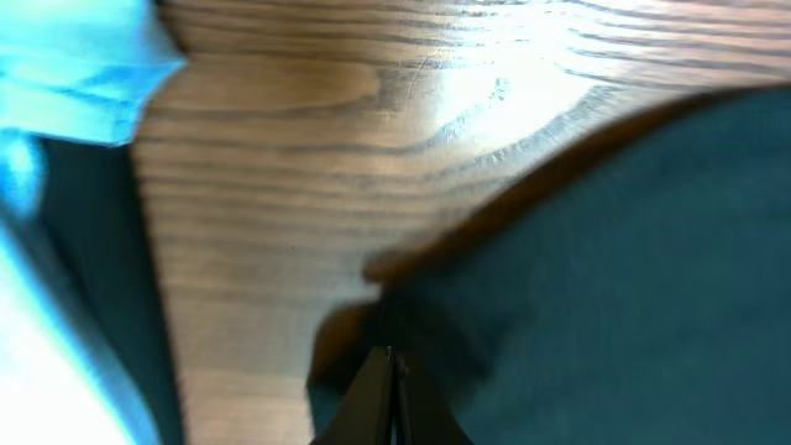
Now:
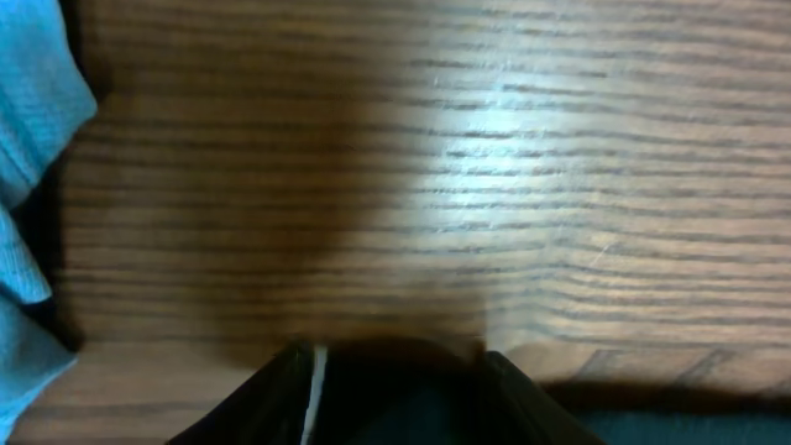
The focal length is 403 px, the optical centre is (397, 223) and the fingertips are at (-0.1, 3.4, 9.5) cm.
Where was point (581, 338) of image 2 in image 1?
[582, 73]
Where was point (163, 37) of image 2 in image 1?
out of view
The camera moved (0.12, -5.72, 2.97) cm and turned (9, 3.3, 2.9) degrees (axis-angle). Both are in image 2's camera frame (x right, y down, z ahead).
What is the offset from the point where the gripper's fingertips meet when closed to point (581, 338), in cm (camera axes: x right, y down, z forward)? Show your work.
Same point in image 1: (582, 73)
Lens distortion: small
Without the rotation = (582, 73) rotated by (-9, -3.3, -2.9) degrees = (541, 136)
Parallax in y = 136 − 338 = -202 px
Pixels from centre = 136 − 223 = -87 px
Depth = (focal length × move down − pixels from centre × move ahead) ÷ parallax = (403 × (-5.72) − (-87) × 2.97) ÷ (-202) = (-2305.16 − (-258.39)) ÷ (-202) = -2046.77 ÷ (-202) = 10.1 cm
Right of the camera = (x − centre x) × depth ÷ focal length = (581 − 397) × 10.1 ÷ 403 = 4.6 cm
Down from the camera = (y − centre y) × depth ÷ focal length = (338 − 223) × 10.1 ÷ 403 = 2.9 cm
From the fingertips = (right, down, depth) − fingertips = (4.6, 2.9, 10.1) − (-0.1, 3.4, 9.5) = (4.7, -0.5, 0.6) cm
Would the fingertips close on that exact spot? maybe
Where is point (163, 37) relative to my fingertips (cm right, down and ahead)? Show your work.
Same point in image 1: out of view, so can't triangulate
Depth ≈ 8.0 cm
Right of the camera = (x − centre x) × depth ÷ focal length = (163 − 397) × 8.0 ÷ 403 = -4.6 cm
Down from the camera = (y − centre y) × depth ÷ focal length = (37 − 223) × 8.0 ÷ 403 = -3.7 cm
From the fingertips = (right, down, depth) − fingertips = (-4.6, -3.7, 8.0) − (-0.1, 3.4, 9.5) = (-4.5, -7.1, -1.5) cm
Would the fingertips close on that exact spot? no
